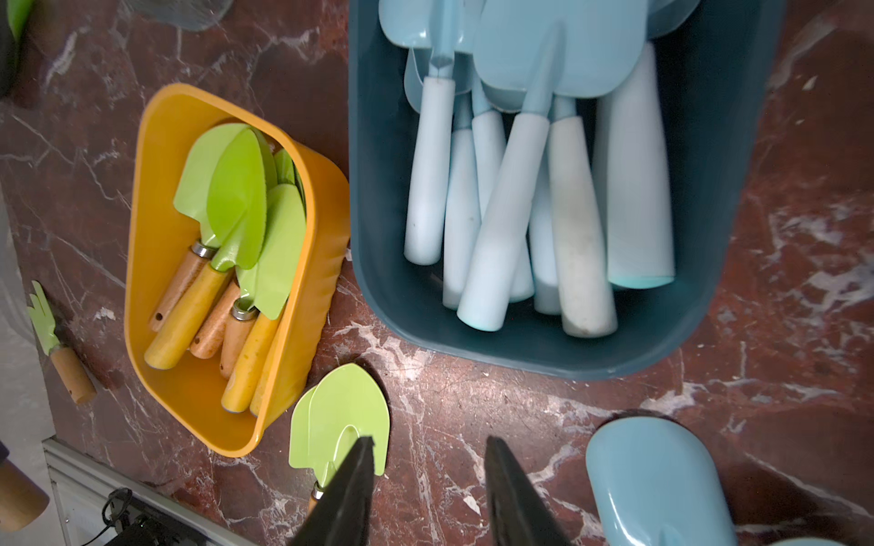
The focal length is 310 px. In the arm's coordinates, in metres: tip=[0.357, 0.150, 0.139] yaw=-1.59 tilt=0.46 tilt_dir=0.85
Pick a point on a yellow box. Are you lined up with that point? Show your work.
Yellow box: at (183, 110)
Going straight down, the gripper lands at: (479, 354)
Offset right in the image ≈ -0.240 m
Offset up in the image ≈ 0.140 m
Image right, in the arm's axes = (cos(yaw), sin(yaw)) = (cos(-1.59), sin(-1.59)) = (-0.019, -1.000)
Image up, in the arm's axes = (-sin(yaw), cos(yaw)) = (1.000, -0.019)
Move = offset right × image right + offset up × image up = -0.240 × (-0.019, -1.000) + 0.140 × (1.000, -0.019) = (0.145, 0.237) m
Target = tip + move = (0.357, 0.150) + (0.145, 0.237) = (0.502, 0.387) m
Length of the move = √(0.145² + 0.237²) = 0.278 m
Lined up (within 0.02 m)? 0.278 ≥ 0.02, so no
